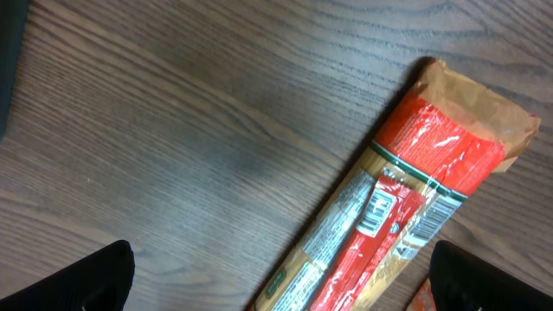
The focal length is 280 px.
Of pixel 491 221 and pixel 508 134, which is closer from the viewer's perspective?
pixel 508 134

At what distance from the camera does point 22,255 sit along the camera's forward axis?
0.258 m

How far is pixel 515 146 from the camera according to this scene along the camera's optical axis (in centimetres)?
18.9

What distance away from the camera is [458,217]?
0.239 meters

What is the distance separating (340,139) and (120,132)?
0.557ft

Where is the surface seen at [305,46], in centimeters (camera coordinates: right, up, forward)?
(2.0, 7.5, 19.5)

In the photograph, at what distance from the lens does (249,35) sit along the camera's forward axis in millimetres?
193

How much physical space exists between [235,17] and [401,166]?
0.149 metres

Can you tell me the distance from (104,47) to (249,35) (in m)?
0.102

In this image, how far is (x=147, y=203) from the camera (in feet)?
0.779

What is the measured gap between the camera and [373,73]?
0.200 metres

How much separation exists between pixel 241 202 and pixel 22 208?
191mm

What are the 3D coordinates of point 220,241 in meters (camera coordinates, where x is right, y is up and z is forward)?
(-0.050, -0.076, 0.249)

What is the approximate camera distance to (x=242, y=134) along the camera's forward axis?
0.709 feet

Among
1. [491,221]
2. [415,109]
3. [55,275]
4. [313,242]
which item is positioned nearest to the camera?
[55,275]

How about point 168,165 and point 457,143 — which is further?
point 168,165

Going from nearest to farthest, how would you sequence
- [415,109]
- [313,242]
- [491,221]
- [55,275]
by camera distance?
[55,275], [415,109], [313,242], [491,221]

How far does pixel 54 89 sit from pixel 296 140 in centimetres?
18.3

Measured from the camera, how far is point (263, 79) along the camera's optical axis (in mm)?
202

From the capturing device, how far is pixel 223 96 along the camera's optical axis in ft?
0.678

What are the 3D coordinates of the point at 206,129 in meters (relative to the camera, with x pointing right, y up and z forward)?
(-0.053, 0.020, 0.215)

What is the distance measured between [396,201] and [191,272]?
193 mm

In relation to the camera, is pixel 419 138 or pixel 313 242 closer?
pixel 419 138
